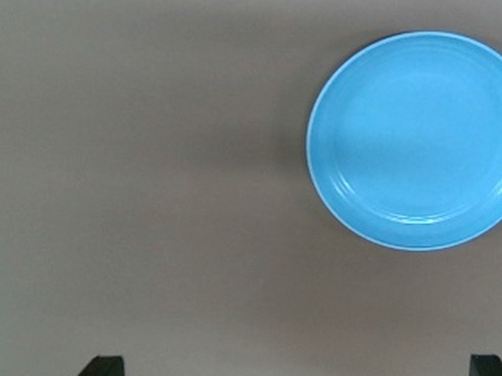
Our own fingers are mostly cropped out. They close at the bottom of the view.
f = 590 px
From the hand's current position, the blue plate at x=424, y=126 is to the right.
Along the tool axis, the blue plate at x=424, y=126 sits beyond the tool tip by 0.350 meters.
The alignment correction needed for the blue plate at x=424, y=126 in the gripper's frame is 0.086 meters right and 0.050 meters up.
